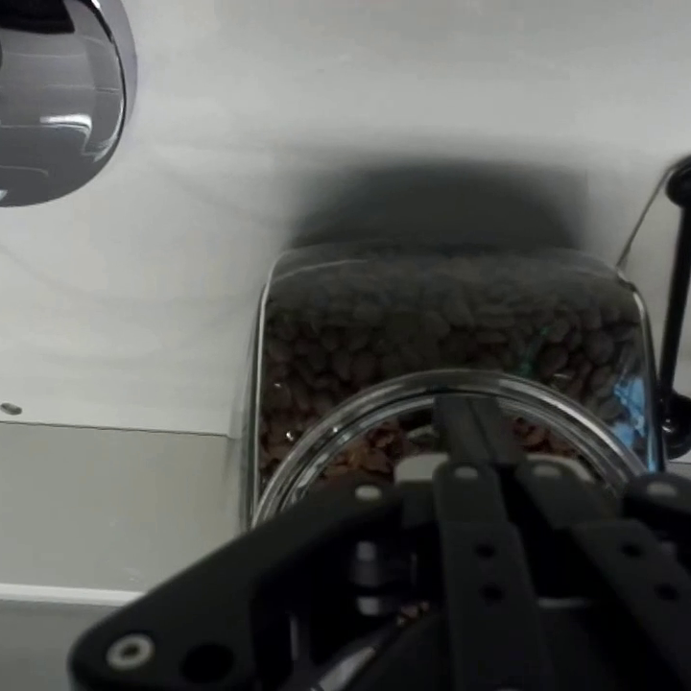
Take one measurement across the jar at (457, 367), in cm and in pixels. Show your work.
Real size ≈ 12.7 cm
Endpoints: (250, 387), (650, 349)
Size in the image = √((650 - 250)² + (387 - 349)²) = 402 px
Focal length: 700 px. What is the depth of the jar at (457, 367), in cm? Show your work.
Distance = focal length × real size / size in the image = 700 × 12.7 / 402 = 22.1 cm
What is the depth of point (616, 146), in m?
0.256
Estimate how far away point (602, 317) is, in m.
0.222
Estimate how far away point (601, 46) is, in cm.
22.7
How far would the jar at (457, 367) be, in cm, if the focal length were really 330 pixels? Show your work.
Distance = focal length × real size / size in the image = 330 × 12.7 / 402 = 10.4 cm
